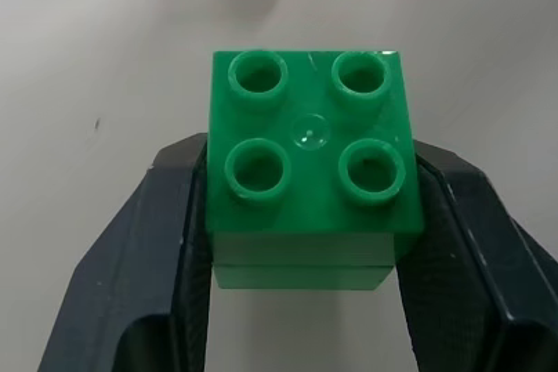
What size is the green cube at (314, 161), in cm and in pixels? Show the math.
Physical span: about 4.0 cm
Opposite edges: (314, 51), (314, 288)
Apparent span = 288 - 51 = 237 px
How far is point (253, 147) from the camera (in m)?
0.080
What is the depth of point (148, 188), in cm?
7.4
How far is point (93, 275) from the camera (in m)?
0.063
